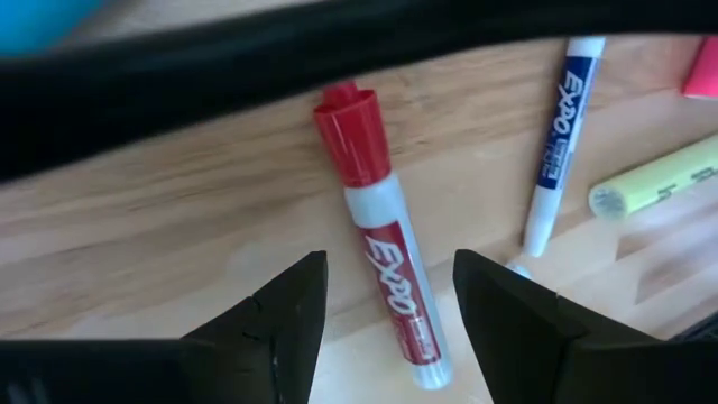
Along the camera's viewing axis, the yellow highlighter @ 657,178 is 15.7 centimeters out.
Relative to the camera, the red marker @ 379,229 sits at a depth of 10.9 centimeters.
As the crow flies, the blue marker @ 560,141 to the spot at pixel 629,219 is 8.6 centimeters.
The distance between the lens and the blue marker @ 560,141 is 13.7 centimeters.
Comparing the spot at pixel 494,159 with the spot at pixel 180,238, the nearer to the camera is the spot at pixel 180,238.
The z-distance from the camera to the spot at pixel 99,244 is 9.5 centimeters.
